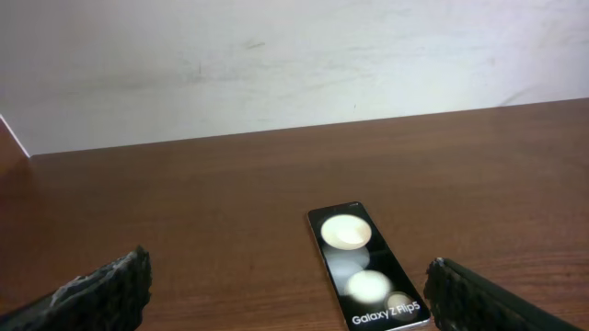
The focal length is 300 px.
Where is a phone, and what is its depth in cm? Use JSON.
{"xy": [383, 306], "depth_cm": 26.0}
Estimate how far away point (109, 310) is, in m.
0.075
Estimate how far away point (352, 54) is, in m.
0.554
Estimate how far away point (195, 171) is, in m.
0.508
